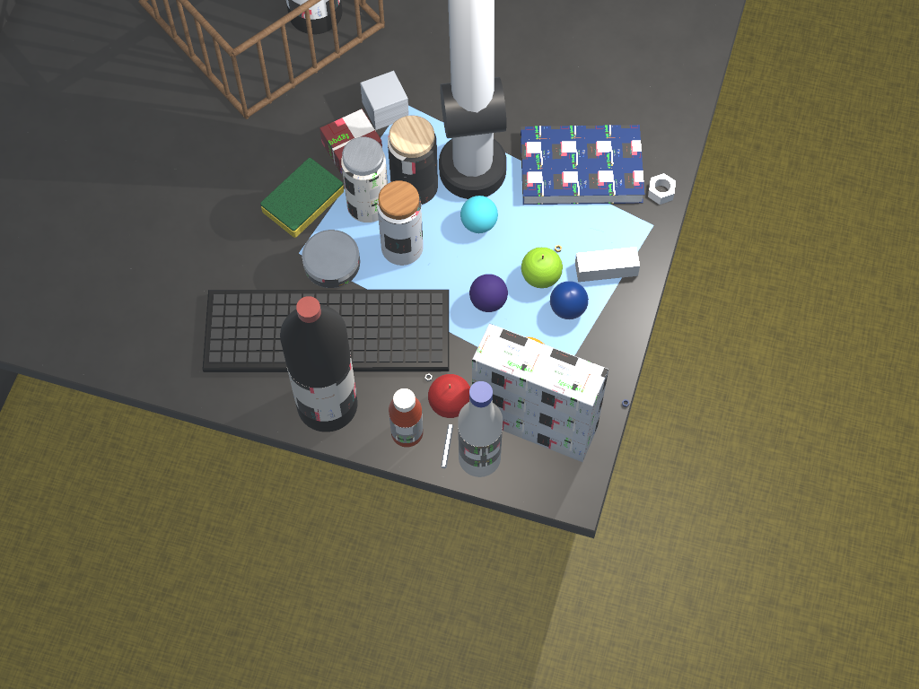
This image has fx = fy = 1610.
what is distance between the cube seen at column 384, row 100 and the bottle seen at column 480, row 432
Answer in centimetres. 62
what is distance between the spot at column 159, row 212 and the ball seen at column 569, row 300
Answer in centimetres. 65
what is distance between the spot at column 322, row 170 and the spot at column 296, row 193
Answer in centimetres. 6
what is distance between the spot at column 827, row 619 and the spot at column 521, row 489
Answer in centimetres. 85
what is distance between the spot at column 870, row 107 and the spot at column 288, row 185
Answer in centimetres. 142
Which object, the spot at column 870, row 107 or the cube seen at column 384, row 100, has more distance to the camera? spot at column 870, row 107
